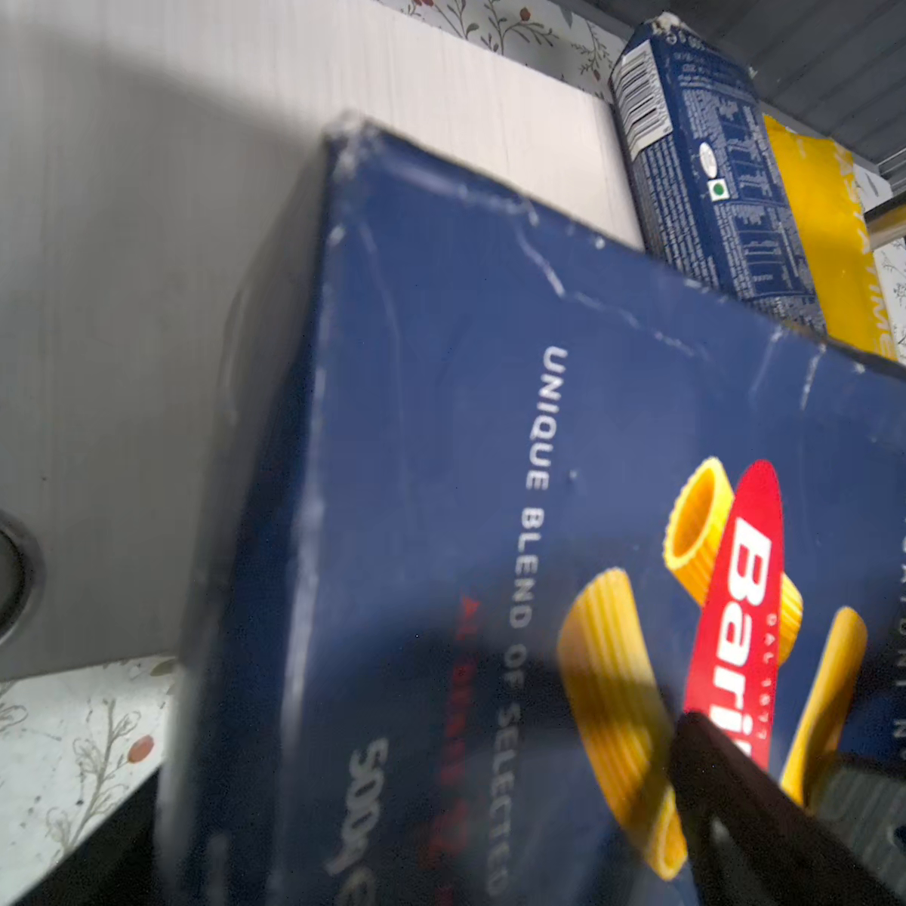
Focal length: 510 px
To line the gripper up with the wide blue cardboard Barilla box at (601, 511), it needs to move 1 inch right.
